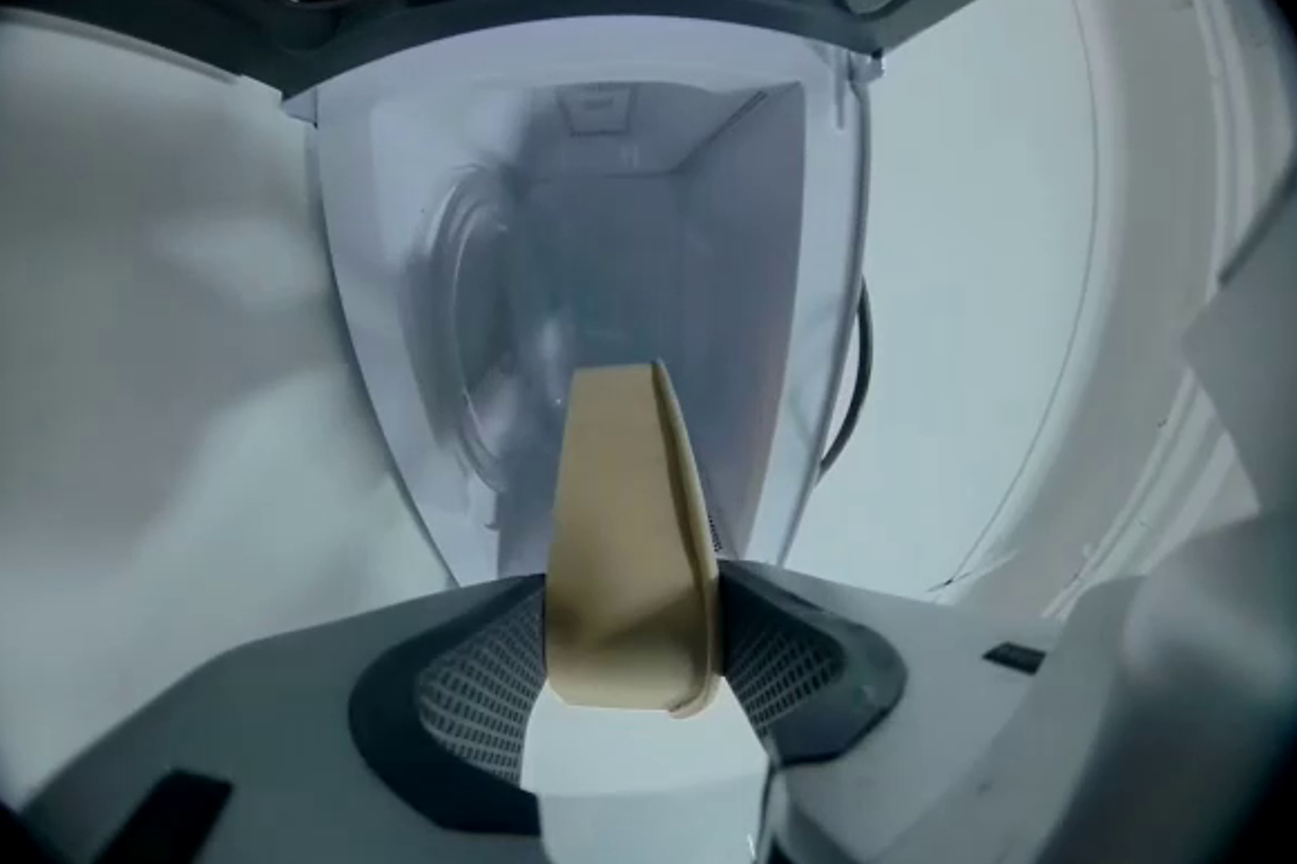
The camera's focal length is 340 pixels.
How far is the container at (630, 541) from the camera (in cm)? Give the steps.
Actual span ≈ 4.8 cm
Edge pixels: (554, 540), (711, 540)
Span in pixels = 711 - 554 = 157 px
Depth = focal length · actual span / span in pixels = 340 · 4.8 / 157 = 10.4 cm
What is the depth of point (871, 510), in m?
0.73
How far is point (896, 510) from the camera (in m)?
0.75
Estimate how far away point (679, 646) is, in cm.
8.0
